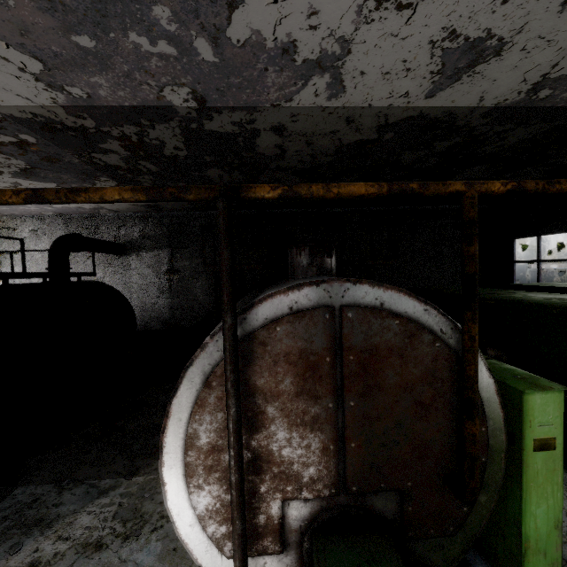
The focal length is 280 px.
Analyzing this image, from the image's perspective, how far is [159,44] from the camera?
378cm

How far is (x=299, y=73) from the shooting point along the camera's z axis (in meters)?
4.45

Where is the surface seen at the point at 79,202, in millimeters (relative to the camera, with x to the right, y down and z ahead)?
(-1636, -650, 2271)

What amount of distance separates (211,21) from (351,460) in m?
5.27

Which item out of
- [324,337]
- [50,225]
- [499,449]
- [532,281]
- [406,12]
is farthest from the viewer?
[532,281]

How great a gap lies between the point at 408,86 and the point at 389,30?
1393 mm

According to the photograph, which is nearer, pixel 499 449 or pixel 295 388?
pixel 295 388

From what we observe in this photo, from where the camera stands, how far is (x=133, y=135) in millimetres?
6227

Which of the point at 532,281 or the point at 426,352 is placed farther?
the point at 532,281

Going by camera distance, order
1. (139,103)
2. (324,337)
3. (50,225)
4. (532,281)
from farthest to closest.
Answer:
1. (532,281)
2. (50,225)
3. (139,103)
4. (324,337)

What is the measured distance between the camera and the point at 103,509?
15.4 feet

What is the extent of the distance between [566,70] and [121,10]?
21.6 feet

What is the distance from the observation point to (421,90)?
4.99 m

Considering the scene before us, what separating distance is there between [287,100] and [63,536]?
7893mm

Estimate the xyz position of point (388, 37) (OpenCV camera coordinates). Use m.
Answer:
(1.41, -3.30, 3.80)

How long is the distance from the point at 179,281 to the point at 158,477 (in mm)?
9912

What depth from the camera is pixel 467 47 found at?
4027 mm

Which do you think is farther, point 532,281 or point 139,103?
point 532,281

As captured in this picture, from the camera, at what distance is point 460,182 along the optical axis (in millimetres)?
2445

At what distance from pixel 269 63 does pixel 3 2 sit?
308 centimetres

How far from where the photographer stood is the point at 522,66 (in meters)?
4.47

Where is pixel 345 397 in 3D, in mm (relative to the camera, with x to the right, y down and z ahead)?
(629, 1146, 2854)

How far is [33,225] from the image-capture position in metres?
13.5
